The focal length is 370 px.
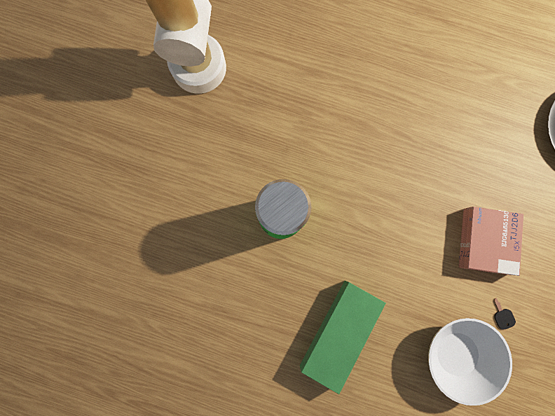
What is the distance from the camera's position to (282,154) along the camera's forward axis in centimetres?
56.1

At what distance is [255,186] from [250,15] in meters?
0.277

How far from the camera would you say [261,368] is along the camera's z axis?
0.522 meters

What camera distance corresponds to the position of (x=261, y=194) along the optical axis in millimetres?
429

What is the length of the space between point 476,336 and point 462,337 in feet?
0.063

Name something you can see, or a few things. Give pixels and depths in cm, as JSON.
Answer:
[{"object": "key", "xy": [504, 316], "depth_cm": 53.2}, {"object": "block", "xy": [341, 337], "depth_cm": 49.8}, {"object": "box", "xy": [491, 241], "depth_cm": 52.0}, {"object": "can", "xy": [282, 208], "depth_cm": 42.8}]

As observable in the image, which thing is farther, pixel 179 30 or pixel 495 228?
pixel 495 228

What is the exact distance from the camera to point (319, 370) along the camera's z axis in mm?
492

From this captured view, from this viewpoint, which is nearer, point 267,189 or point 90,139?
point 267,189

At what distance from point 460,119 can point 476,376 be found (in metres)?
0.376

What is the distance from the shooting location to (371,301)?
1.653 ft

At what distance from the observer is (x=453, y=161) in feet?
1.845

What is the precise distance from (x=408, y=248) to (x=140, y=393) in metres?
0.436

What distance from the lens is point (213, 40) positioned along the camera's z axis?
0.545 meters

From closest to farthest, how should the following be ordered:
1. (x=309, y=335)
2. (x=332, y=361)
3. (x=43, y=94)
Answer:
(x=332, y=361) < (x=309, y=335) < (x=43, y=94)

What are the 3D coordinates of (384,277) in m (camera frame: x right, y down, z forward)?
(0.156, 0.102, 0.540)

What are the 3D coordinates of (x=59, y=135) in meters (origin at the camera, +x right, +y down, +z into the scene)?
(-0.331, -0.110, 0.560)

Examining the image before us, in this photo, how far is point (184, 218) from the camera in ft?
1.795
